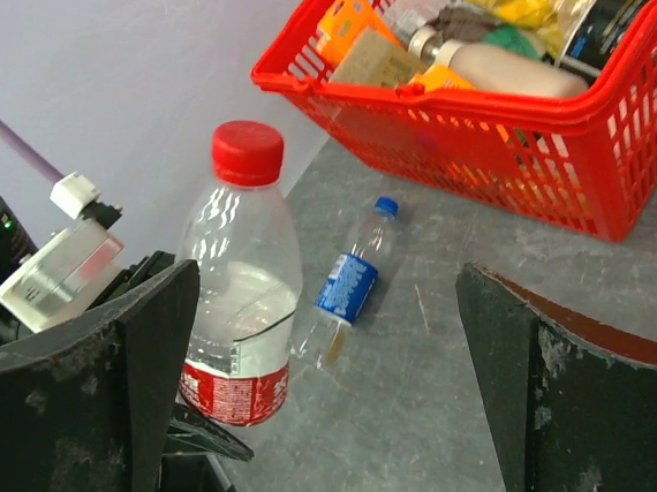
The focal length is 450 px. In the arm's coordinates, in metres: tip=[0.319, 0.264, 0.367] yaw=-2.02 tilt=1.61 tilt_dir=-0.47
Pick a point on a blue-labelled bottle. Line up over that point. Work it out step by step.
Blue-labelled bottle: pixel (347, 277)
Going straight down, the gripper lands at: (574, 471)
Offset right in the picture ≈ -0.174 m
Offset up in the picture ≈ 0.227 m
Picture right, in the arm's axes = (cos(yaw), sin(yaw)) = (cos(-2.02), sin(-2.02)) = (-0.434, -0.901)
Picture up, in the arm's axes = (-sin(yaw), cos(yaw)) = (0.901, -0.434)
Move = offset right * picture right + offset up * picture up = -0.174 * (-0.434, -0.901) + 0.227 * (0.901, -0.434) = (0.280, 0.058) m
Goal = tip + move = (0.319, 0.264) + (0.280, 0.058) = (0.599, 0.322) m
Distance to move = sqrt(0.280^2 + 0.058^2) = 0.286 m
Lined up already (within 0.02 m)? 0.286 >= 0.02, so no
